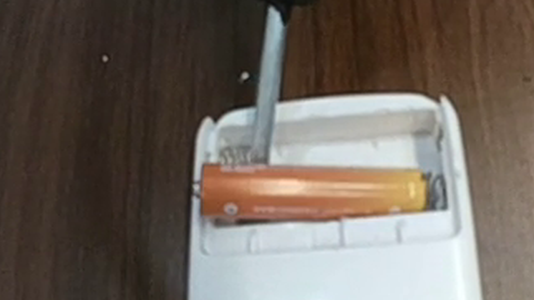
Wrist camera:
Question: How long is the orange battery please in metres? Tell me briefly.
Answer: Looks like 0.043 metres.

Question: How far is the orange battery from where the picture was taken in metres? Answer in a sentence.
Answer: The depth is 0.103 metres.

